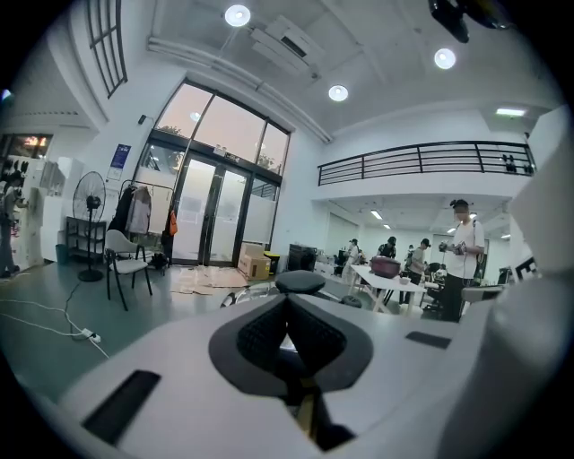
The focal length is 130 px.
> Could you tell me how far apart point (348, 126) and point (260, 145) really are?
(a) 4.61 meters
(b) 3.08 meters
(c) 1.38 meters
(d) 2.06 meters
b
> From point (398, 137), how far is point (300, 183)?
(a) 1.73 meters
(b) 3.21 meters
b
> What distance is point (300, 183) from the camera at?
(a) 4.13 meters
(b) 5.91 meters
(c) 2.89 meters
(d) 2.02 meters
a
> How far is point (280, 261) located from point (257, 187)?
(a) 2.10 meters
(b) 4.14 meters
a
> Say the depth of point (257, 187).
(a) 7.17 meters
(b) 14.39 meters
(c) 3.57 meters
c
